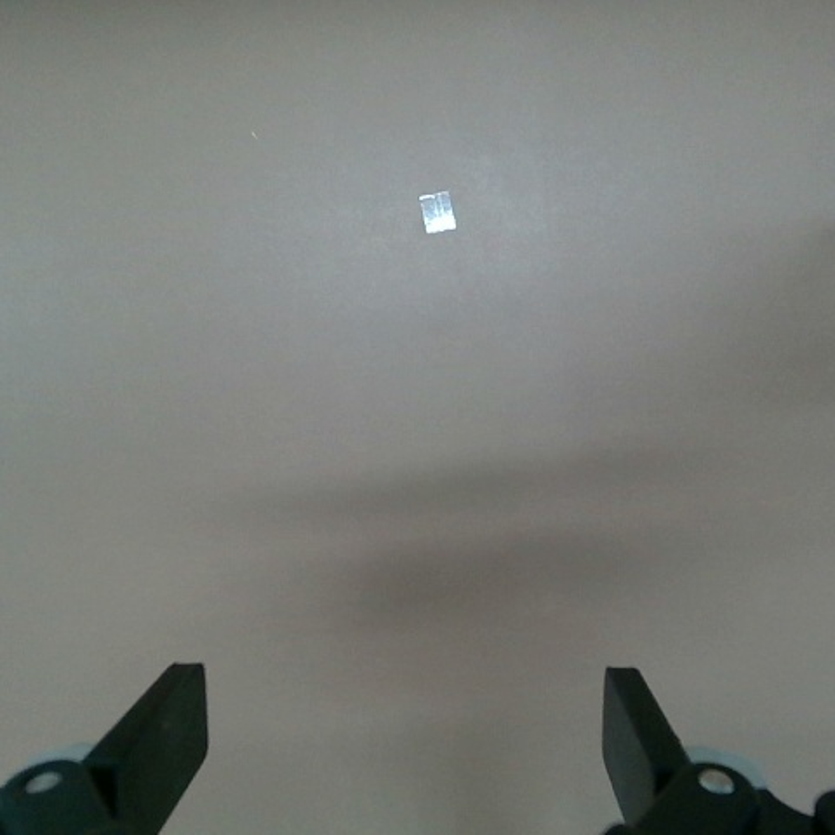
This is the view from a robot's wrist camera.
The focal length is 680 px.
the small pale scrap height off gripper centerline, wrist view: 19.6 cm up
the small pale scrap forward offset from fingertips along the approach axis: 40.3 cm
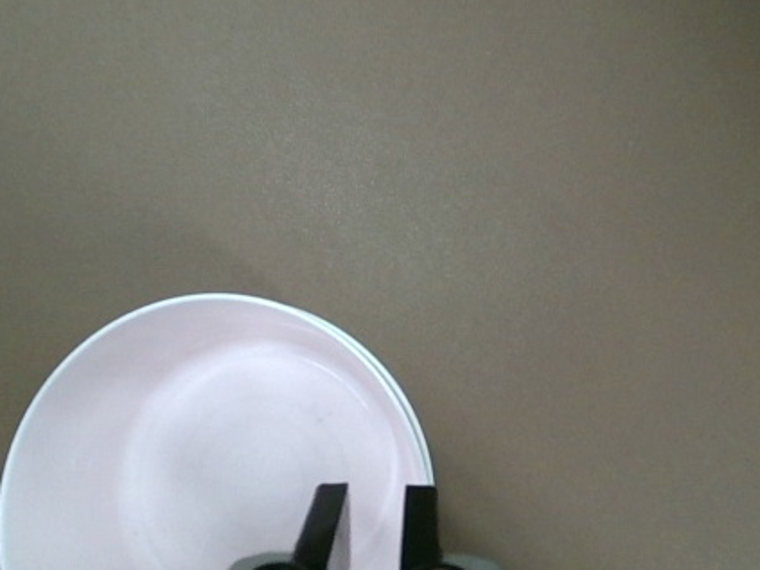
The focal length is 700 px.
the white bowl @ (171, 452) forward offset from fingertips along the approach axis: 6.6 cm
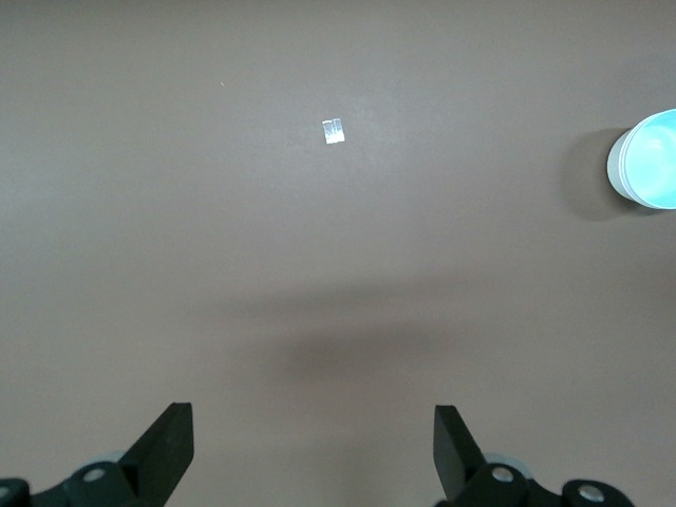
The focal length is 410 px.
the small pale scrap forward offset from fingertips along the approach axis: 40.3 cm
